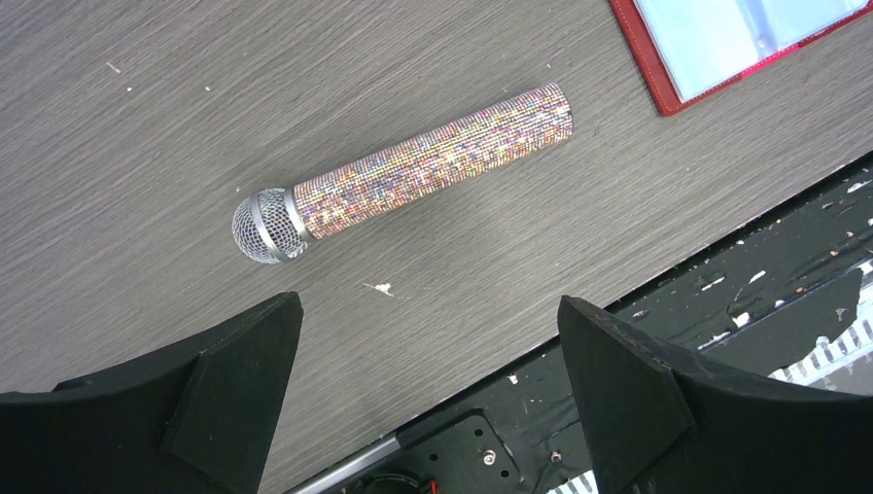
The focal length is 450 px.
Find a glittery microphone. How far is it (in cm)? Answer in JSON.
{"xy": [286, 216], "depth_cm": 27.9}
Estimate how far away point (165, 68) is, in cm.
31.1
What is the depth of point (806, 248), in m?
0.33
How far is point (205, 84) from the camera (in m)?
0.31
